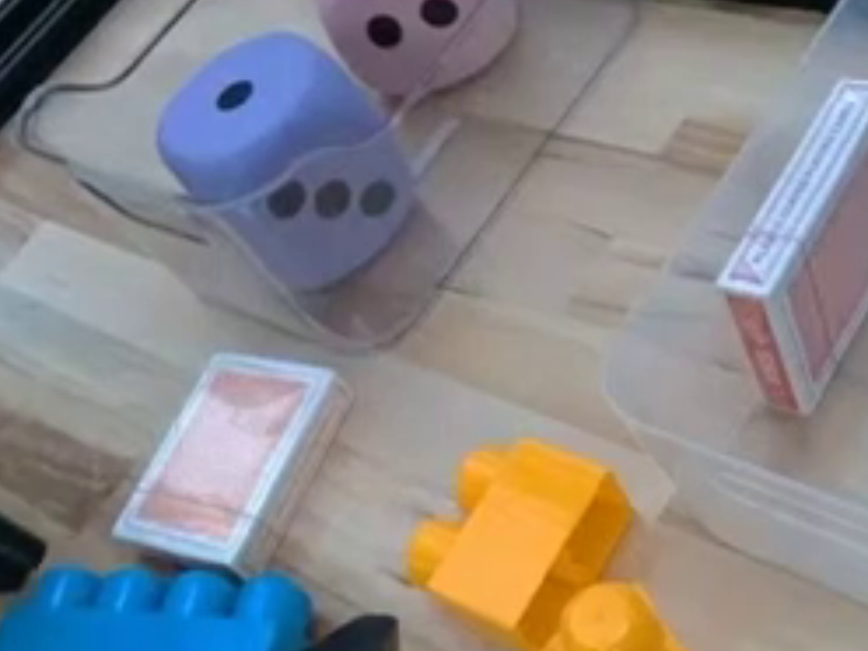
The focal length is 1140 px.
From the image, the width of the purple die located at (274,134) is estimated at 10.4 cm.
